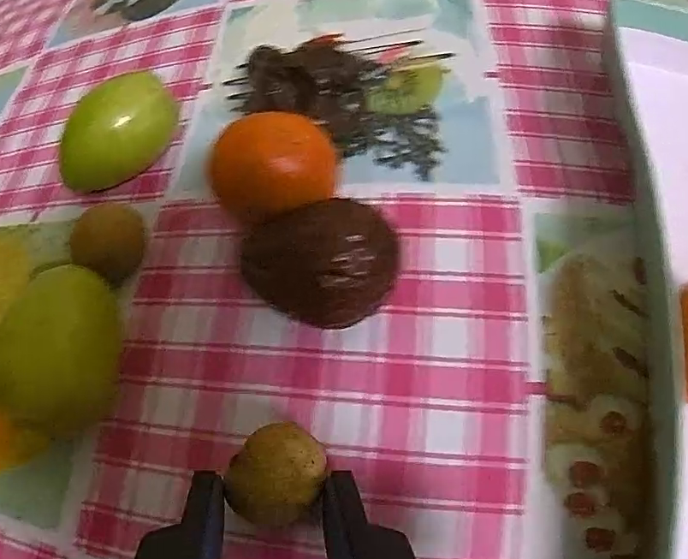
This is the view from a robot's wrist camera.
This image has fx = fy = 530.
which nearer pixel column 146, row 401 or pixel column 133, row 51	Pixel column 146, row 401.
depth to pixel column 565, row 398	0.13 metres.
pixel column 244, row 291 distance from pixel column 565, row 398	0.10 metres.
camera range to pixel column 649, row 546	0.11 metres.
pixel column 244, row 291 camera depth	0.16 metres.
